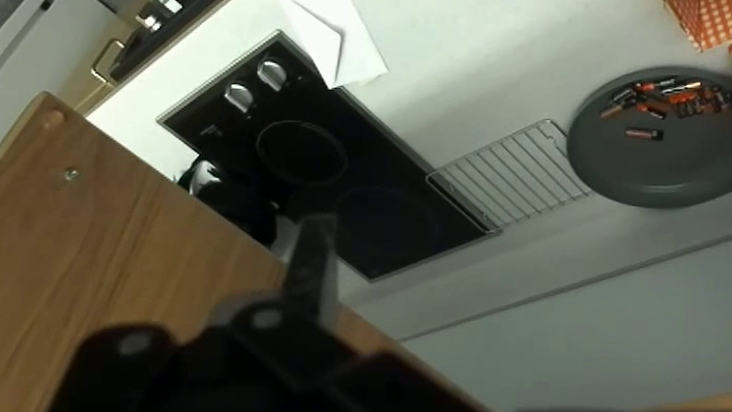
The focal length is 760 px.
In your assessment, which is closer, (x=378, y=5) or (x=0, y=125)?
(x=378, y=5)

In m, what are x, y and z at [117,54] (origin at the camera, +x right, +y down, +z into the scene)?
(-0.497, -0.306, 1.517)

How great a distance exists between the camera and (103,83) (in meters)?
1.455

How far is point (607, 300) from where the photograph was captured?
110.8 cm

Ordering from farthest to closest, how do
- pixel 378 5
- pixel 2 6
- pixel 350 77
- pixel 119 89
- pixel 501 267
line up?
pixel 2 6 > pixel 501 267 > pixel 119 89 > pixel 350 77 > pixel 378 5

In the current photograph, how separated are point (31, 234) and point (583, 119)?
2.577ft

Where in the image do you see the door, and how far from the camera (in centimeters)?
(64, 282), 39.5 centimeters

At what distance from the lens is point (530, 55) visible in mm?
963

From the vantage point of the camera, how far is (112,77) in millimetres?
1367

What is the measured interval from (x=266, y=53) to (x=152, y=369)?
3.189 ft

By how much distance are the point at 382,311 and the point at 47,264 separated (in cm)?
106.4

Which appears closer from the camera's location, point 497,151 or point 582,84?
point 582,84

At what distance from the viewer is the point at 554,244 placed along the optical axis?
1212 mm

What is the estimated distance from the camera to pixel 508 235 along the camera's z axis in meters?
1.247

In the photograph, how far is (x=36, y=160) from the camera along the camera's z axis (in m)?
0.408

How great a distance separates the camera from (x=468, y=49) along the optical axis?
97.6 centimetres

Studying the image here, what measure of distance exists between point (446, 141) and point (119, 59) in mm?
681

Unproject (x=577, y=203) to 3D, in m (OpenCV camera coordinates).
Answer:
(0.326, -0.005, 1.163)
